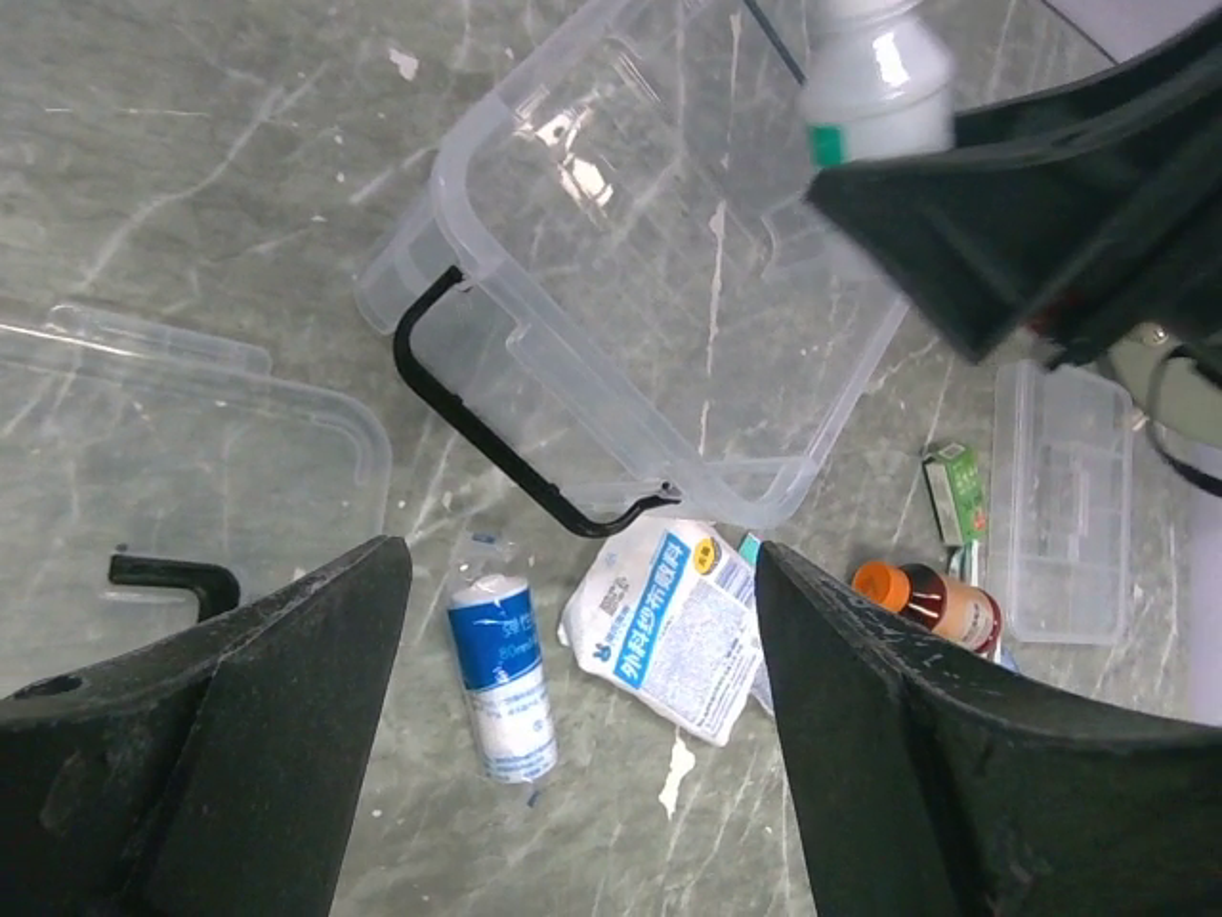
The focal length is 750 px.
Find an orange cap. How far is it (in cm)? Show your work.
Pixel: (884, 583)
Edges: (861, 568), (907, 599)
Size in the image = √((907 − 861)² + (599 − 568)²) = 55 px
Actual size ≈ 3.0 cm
Distance = focal length × actual size ÷ size in the image = 750 × 3.0 ÷ 55 = 40.9 cm
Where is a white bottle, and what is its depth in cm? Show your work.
Pixel: (875, 100)
Edges: (804, 84), (951, 84)
Size in the image = 951 − 804 = 147 px
Actual size ≈ 4.5 cm
Distance = focal length × actual size ÷ size in the image = 750 × 4.5 ÷ 147 = 23.0 cm
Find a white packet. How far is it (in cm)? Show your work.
Pixel: (659, 619)
Edges: (634, 693), (724, 542)
Size in the image = √((724 − 634)² + (693 − 542)²) = 176 px
Actual size ≈ 8.6 cm
Distance = focal length × actual size ÷ size in the image = 750 × 8.6 ÷ 176 = 36.6 cm
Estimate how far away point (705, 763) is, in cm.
38.9
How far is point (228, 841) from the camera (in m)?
0.080
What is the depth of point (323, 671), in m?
0.106
